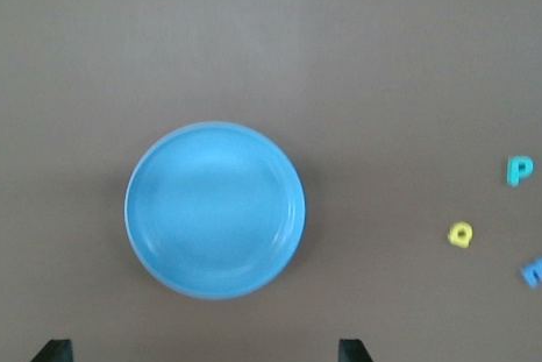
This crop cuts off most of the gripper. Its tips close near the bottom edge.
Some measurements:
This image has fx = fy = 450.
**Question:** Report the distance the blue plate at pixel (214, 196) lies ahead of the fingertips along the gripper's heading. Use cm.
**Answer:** 34.6

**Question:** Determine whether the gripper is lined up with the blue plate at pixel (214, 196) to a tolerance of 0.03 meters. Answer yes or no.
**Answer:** yes

